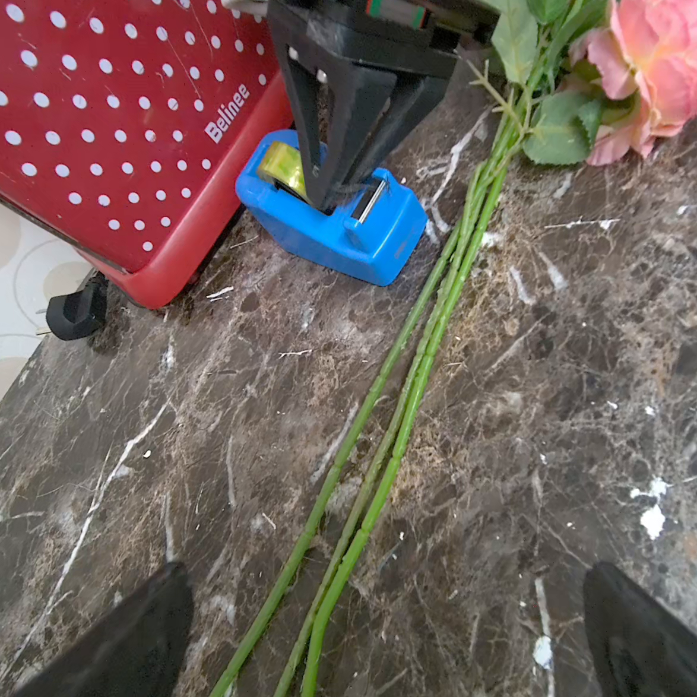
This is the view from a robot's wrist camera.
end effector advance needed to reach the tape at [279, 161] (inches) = 7.3
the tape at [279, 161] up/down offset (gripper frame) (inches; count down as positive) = -3.1
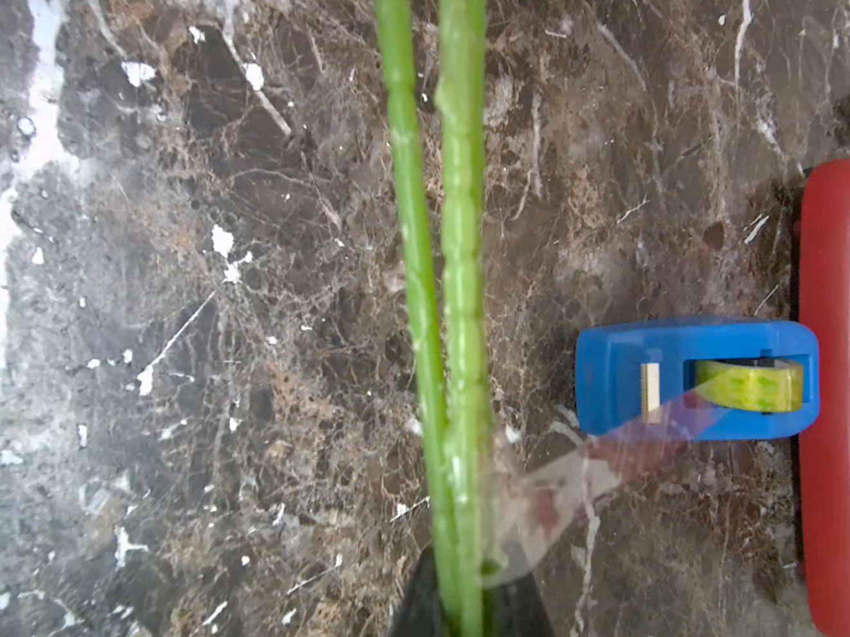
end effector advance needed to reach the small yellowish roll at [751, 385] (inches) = 3.9
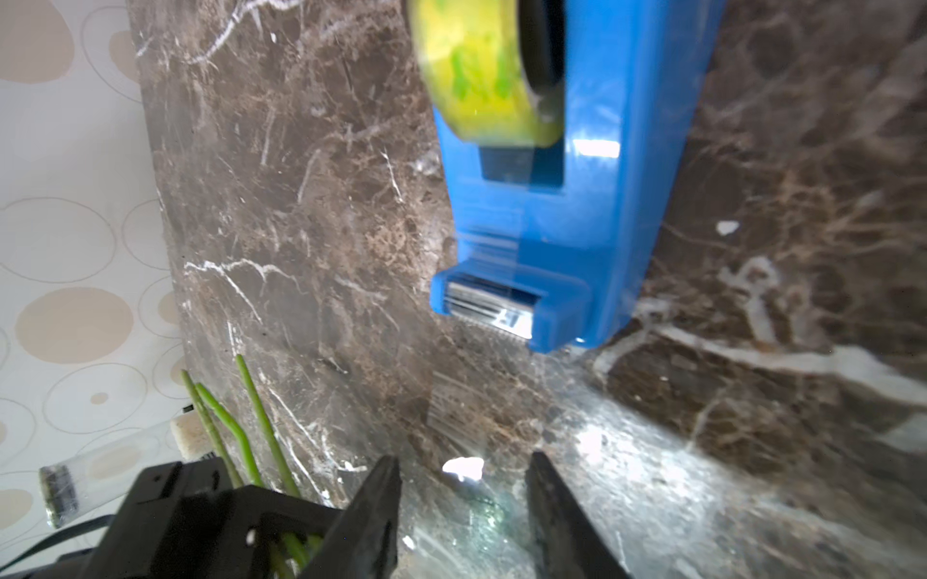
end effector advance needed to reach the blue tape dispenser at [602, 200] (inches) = 0.3
